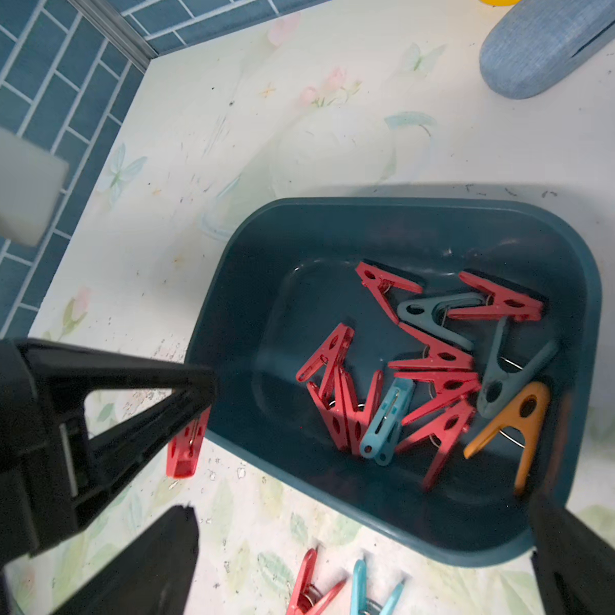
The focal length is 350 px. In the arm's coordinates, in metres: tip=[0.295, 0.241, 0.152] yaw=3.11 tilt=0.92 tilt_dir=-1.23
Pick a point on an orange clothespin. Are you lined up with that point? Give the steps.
Orange clothespin: pixel (524, 413)
Where the gripper would land, going straight down: (453, 488)
Offset right in the picture ≈ 0.045 m
Offset up in the picture ≈ 0.038 m
Picture right, in the arm's axes = (cos(yaw), sin(yaw)) = (cos(3.11), sin(3.11)) = (-1.000, 0.032)
Picture up, in the arm's axes = (-sin(yaw), cos(yaw)) = (-0.032, -1.000)
Move = offset right × picture right + offset up × picture up = 0.045 × (-1.000, 0.032) + 0.038 × (-0.032, -1.000) = (-0.046, -0.037) m
Goal = tip + move = (0.295, 0.241) + (-0.046, -0.037) = (0.249, 0.204) m
Length of the move = √((-0.046)² + (-0.037)²) = 0.059 m
Lined up (within 0.02 m)? 0.059 ≥ 0.02, so no
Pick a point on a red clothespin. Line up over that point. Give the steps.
Red clothespin: pixel (510, 304)
Where the gripper would land, going straight down: (453, 488)
Offset right in the picture ≈ 0.047 m
Offset up in the picture ≈ 0.102 m
Picture right, in the arm's axes = (cos(yaw), sin(yaw)) = (cos(3.11), sin(3.11)) = (-1.000, 0.032)
Picture up, in the arm's axes = (-sin(yaw), cos(yaw)) = (-0.032, -1.000)
Move = offset right × picture right + offset up × picture up = 0.047 × (-1.000, 0.032) + 0.102 × (-0.032, -1.000) = (-0.050, -0.100) m
Goal = tip + move = (0.295, 0.241) + (-0.050, -0.100) = (0.245, 0.141) m
Length of the move = √((-0.050)² + (-0.100)²) = 0.112 m
Lined up before moving (within 0.02 m)? 0.112 ≥ 0.02, so no
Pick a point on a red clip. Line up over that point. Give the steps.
Red clip: pixel (446, 357)
Where the gripper would land, going straight down: (453, 488)
Offset right in the picture ≈ 0.003 m
Offset up in the picture ≈ 0.075 m
Picture right, in the arm's axes = (cos(yaw), sin(yaw)) = (cos(3.11), sin(3.11)) = (-1.000, 0.032)
Picture up, in the arm's axes = (-sin(yaw), cos(yaw)) = (-0.032, -1.000)
Move = offset right × picture right + offset up × picture up = 0.003 × (-1.000, 0.032) + 0.075 × (-0.032, -1.000) = (-0.005, -0.075) m
Goal = tip + move = (0.295, 0.241) + (-0.005, -0.075) = (0.290, 0.166) m
Length of the move = √((-0.005)² + (-0.075)²) = 0.075 m
Lined up before moving (within 0.02 m)? 0.075 ≥ 0.02, so no
